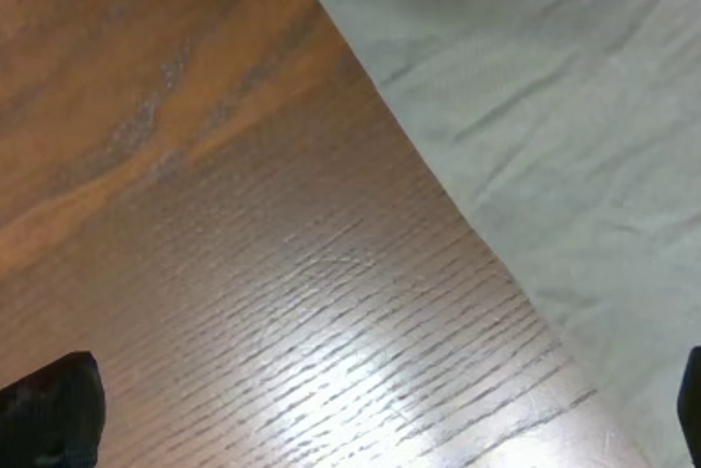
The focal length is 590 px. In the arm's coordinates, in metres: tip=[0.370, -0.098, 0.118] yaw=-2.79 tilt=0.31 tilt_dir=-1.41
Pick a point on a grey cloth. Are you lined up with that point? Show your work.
Grey cloth: at (658, 35)
Going straight down, the gripper lands at: (369, 236)
Offset right in the picture ≈ 0.094 m
Offset up in the picture ≈ 0.071 m
Picture right, in the arm's axes = (cos(yaw), sin(yaw)) = (cos(-2.79), sin(-2.79)) = (-0.939, -0.344)
Picture up, in the arm's axes = (-sin(yaw), cos(yaw)) = (0.344, -0.939)
Move = offset right * picture right + offset up * picture up = 0.094 * (-0.939, -0.344) + 0.071 * (0.344, -0.939) = (-0.064, -0.099) m
Goal = tip + move = (0.370, -0.098) + (-0.064, -0.099) = (0.306, -0.197) m
Length of the move = sqrt((-0.064)^2 + (-0.099)^2) = 0.118 m
Lined up (within 0.02 m)? 0.118 >= 0.02, so no
